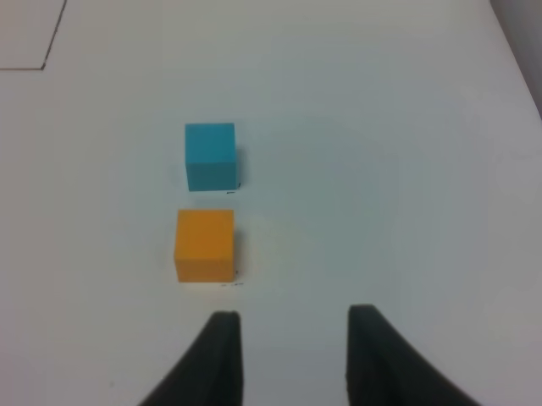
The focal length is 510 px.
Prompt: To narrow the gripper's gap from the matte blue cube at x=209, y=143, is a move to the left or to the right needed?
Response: left

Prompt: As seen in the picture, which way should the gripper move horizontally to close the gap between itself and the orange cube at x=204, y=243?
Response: left

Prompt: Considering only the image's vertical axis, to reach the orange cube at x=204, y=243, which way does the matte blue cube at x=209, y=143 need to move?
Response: down

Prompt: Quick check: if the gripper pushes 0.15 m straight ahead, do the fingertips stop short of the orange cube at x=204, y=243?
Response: Yes

